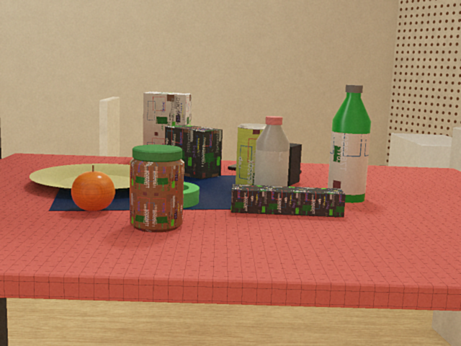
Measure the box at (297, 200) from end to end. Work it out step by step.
Real span ≈ 17.8 cm
Edges: (231, 198), (344, 203)
Apparent span = √((344 - 231)² + (203 - 198)²) = 113 px
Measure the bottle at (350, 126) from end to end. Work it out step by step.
Real span ≈ 20.4 cm
Edges: (345, 202), (354, 85)
Apparent span = √((354 - 345)² + (202 - 85)²) = 117 px
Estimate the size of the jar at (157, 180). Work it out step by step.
Real span ≈ 12.1 cm
Edges: (157, 145), (157, 232)
Apparent span = 232 - 145 = 87 px
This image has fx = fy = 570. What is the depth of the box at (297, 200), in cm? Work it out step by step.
Depth = focal length × real span / apparent span = 570 × 17.8 / 113 = 89.8 cm
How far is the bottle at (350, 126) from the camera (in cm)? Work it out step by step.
Depth = focal length × real span / apparent span = 570 × 20.4 / 117 = 99.4 cm
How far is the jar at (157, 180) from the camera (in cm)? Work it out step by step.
Depth = focal length × real span / apparent span = 570 × 12.1 / 87 = 79.3 cm
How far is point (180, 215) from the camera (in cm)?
79.8
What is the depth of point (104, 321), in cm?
211.7
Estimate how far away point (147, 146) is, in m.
0.801
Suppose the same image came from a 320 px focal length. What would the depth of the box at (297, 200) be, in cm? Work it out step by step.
Depth = focal length × real span / apparent span = 320 × 17.8 / 113 = 50.4 cm
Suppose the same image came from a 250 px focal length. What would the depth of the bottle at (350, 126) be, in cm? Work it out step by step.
Depth = focal length × real span / apparent span = 250 × 20.4 / 117 = 43.6 cm
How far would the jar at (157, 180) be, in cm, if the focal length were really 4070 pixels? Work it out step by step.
Depth = focal length × real span / apparent span = 4070 × 12.1 / 87 = 566.1 cm
